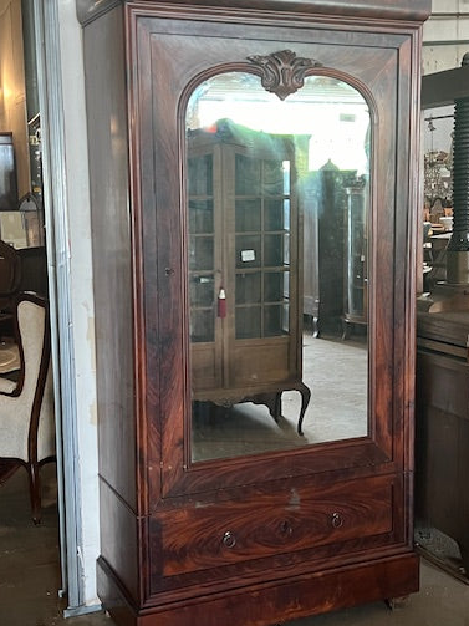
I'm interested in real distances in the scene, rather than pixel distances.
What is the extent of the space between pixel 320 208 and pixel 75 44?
96 centimetres

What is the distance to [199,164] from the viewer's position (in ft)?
7.71

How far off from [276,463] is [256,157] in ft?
3.14

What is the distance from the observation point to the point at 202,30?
2.27m

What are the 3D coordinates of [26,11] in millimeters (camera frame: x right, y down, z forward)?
(-2078, -3013, 8105)

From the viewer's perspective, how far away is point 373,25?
8.08 feet

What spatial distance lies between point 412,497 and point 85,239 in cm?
142

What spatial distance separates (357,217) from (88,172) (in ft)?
2.94

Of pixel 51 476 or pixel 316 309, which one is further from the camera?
pixel 51 476

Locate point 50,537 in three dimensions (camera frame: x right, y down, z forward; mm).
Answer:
(-774, 942, 3446)

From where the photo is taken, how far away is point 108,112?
2.41 metres

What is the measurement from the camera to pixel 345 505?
105 inches

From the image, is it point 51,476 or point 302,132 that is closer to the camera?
point 302,132

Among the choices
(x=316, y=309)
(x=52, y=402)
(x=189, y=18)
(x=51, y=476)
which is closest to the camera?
(x=189, y=18)

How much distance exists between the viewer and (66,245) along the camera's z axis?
2.68m

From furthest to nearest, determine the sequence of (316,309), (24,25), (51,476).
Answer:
(24,25) > (51,476) > (316,309)

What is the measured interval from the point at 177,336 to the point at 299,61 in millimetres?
896

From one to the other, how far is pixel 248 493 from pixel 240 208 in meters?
0.88

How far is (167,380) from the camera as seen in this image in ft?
7.81

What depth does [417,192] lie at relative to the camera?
2.66 meters

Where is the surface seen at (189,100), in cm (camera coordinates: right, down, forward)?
(-13, -61, 231)

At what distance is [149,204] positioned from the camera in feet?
7.48

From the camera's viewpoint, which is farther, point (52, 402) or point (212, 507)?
point (52, 402)
